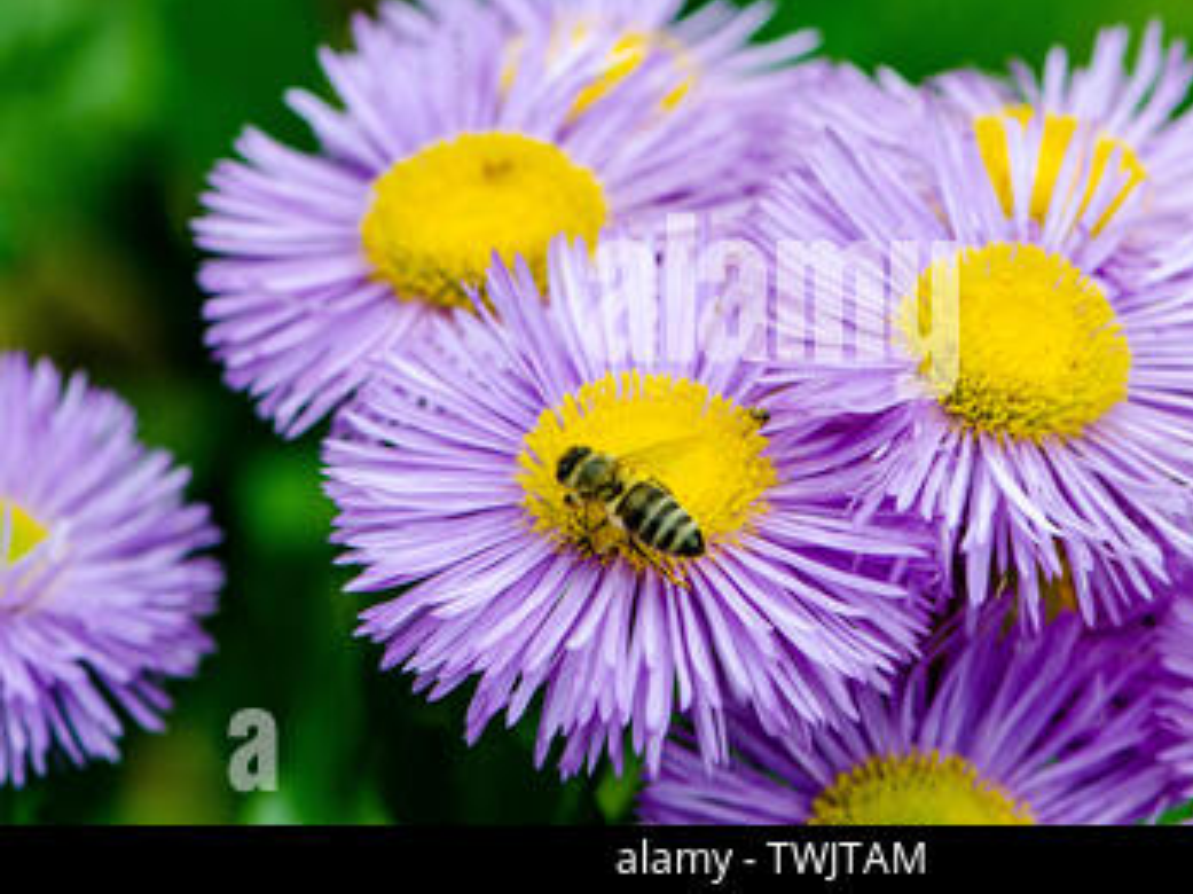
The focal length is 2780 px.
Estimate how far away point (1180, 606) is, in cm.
19.4
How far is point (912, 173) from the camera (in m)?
0.201
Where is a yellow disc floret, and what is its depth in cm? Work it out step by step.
Location: (654, 452)
Edges: (520, 459), (768, 459)
Size in the image = 768 - 520 = 248 px
Actual size ~ 1.7 cm
Distance = focal length * actual size / size in the image = 2780 * 1.7 / 248 = 19.1 cm
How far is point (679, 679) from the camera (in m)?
0.184
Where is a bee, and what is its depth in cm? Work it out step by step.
Location: (634, 503)
Edges: (562, 455), (703, 548)
Size in the image = sqrt((703 - 562)**2 + (548 - 455)**2) = 169 px
Actual size ~ 1.1 cm
Distance = focal length * actual size / size in the image = 2780 * 1.1 / 169 = 18.1 cm
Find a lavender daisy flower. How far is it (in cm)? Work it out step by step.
Location: (606, 551)
Edges: (359, 400), (902, 655)
Size in the image = sqrt((902 - 359)**2 + (655 - 400)**2) = 600 px
Actual size ~ 4.0 cm
Distance = focal length * actual size / size in the image = 2780 * 4.0 / 600 = 18.5 cm
